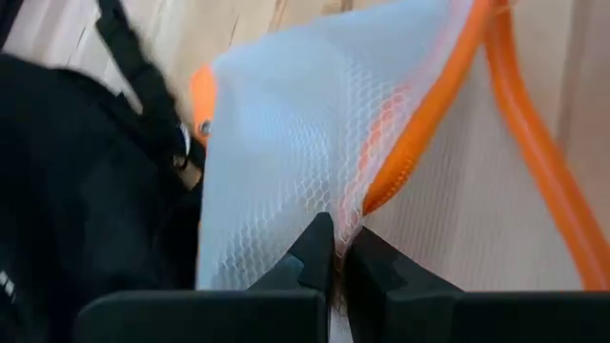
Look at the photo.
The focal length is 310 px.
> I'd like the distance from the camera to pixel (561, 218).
179 millimeters
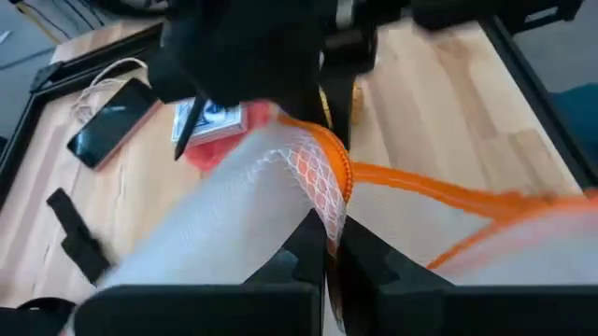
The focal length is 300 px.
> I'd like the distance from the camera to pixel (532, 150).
272 millimeters
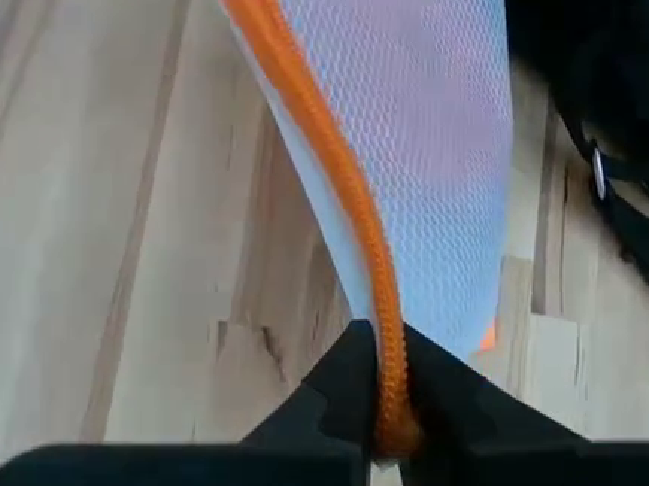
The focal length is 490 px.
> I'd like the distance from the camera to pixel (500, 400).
67 millimeters
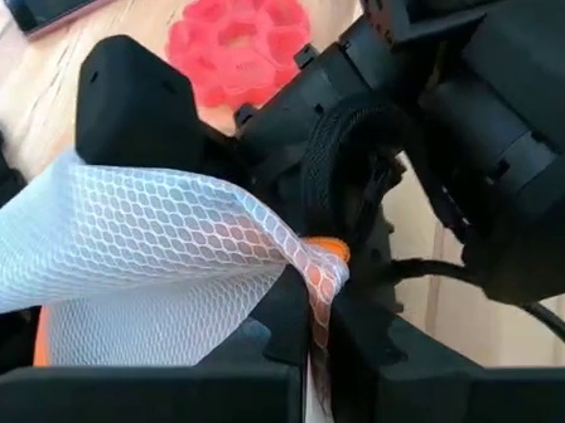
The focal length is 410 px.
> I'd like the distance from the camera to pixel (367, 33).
155 millimeters
